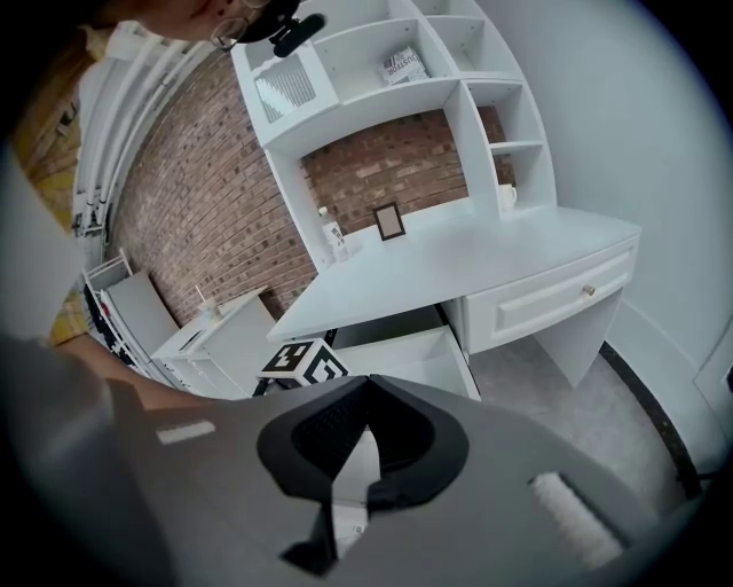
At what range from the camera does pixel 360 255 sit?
668mm

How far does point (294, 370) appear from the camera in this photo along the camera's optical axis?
148mm

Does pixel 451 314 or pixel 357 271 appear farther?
pixel 357 271

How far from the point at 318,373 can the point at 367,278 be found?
0.943 ft

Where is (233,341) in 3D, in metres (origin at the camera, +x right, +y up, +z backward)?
(-0.651, -0.246, -0.692)

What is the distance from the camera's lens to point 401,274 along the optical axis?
1.221 feet

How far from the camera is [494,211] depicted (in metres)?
0.50

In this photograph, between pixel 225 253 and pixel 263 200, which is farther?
pixel 225 253

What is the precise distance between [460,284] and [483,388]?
324 millimetres

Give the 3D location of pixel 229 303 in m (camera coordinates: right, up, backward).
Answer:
(-0.941, -0.089, -0.990)

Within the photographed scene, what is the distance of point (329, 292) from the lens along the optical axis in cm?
42.7

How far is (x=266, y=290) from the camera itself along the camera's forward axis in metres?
1.05

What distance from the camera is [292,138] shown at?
0.46m

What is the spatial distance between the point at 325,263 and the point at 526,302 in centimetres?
64.9

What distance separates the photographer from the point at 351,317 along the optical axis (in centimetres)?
29.2

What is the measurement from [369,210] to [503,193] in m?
0.58

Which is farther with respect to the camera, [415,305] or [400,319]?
[400,319]

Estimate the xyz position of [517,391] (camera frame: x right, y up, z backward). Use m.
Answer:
(0.371, -0.253, -0.312)

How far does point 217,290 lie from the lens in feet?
3.55

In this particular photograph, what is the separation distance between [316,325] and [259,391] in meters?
0.16

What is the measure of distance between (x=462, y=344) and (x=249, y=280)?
122.3cm

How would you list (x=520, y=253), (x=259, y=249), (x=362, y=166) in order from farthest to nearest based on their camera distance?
(x=259, y=249)
(x=362, y=166)
(x=520, y=253)

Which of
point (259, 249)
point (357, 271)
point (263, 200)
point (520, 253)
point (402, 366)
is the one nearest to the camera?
point (520, 253)
